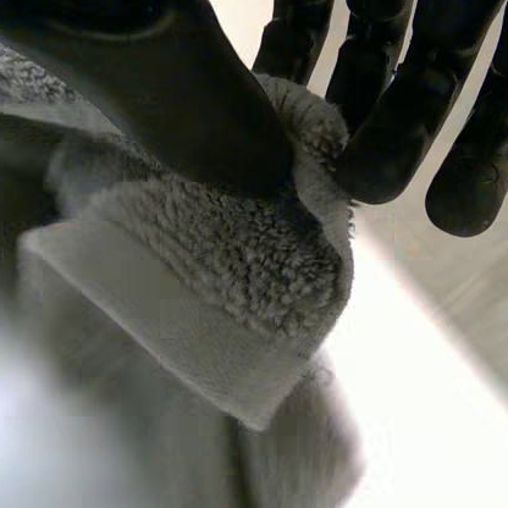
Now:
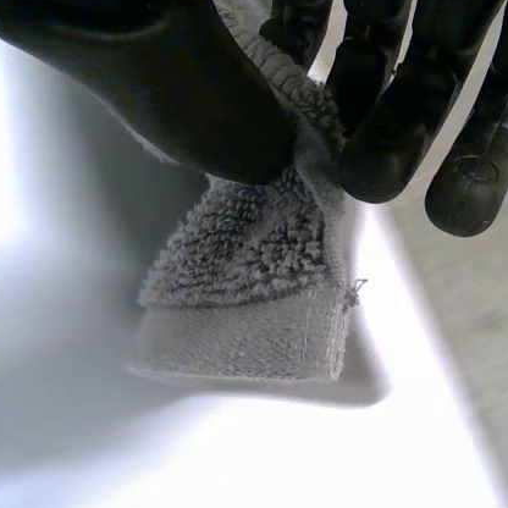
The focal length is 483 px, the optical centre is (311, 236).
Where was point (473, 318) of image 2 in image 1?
out of view
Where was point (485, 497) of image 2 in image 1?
out of view
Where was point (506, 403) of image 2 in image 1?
out of view
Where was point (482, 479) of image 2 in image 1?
out of view
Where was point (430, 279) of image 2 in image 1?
out of view
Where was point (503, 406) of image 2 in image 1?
out of view
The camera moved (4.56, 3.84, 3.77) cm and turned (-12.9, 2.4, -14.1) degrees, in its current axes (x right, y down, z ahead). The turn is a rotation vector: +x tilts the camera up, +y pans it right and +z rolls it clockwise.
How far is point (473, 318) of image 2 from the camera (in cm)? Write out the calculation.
Same point in image 1: out of view, so can't triangulate
Depth ≈ 58.3 cm
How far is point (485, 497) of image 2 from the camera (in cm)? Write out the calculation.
Same point in image 1: out of view, so can't triangulate
Depth ≈ 55.7 cm
